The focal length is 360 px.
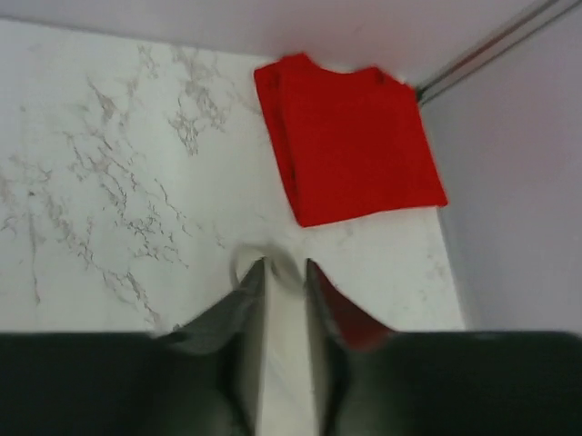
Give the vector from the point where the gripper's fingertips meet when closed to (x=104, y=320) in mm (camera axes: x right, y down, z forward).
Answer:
(-163, 70, 166)

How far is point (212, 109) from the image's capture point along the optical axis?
0.411 m

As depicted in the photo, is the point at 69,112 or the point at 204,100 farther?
the point at 204,100

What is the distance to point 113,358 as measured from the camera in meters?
0.032

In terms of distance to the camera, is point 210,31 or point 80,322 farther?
point 210,31

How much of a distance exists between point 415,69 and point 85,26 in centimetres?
46.2

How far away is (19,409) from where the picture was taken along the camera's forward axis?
3.0cm

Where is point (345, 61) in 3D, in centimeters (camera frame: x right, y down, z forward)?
(8.0, -22.7, 50.8)

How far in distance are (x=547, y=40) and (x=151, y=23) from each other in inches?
19.33

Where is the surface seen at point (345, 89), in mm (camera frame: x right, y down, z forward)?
(77, -178, 486)

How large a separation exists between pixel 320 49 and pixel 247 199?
0.764 ft

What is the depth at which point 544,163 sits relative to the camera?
0.474m

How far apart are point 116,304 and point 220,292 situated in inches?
3.83

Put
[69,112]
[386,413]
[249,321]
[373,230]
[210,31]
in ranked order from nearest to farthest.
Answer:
[386,413] < [249,321] < [69,112] < [210,31] < [373,230]

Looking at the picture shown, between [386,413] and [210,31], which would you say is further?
[210,31]

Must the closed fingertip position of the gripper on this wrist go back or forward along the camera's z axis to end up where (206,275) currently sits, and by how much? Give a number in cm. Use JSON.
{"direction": "forward", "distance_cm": 21.6}

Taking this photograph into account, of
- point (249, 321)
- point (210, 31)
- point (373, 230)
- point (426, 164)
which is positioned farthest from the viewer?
point (426, 164)

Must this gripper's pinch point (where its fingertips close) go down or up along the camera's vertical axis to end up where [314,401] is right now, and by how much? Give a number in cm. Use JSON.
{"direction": "down", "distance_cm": 1.7}

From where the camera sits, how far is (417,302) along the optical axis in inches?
19.11

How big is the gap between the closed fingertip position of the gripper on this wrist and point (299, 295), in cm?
26.7

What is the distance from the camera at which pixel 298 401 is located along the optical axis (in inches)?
14.86

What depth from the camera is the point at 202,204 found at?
1.246 ft

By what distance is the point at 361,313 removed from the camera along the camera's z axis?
3.61 inches

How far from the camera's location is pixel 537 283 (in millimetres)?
494

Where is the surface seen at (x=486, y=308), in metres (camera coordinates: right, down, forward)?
(0.307, 0.139, 0.548)

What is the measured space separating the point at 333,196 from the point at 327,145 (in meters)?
0.065

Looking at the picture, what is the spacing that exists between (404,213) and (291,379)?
27.7cm
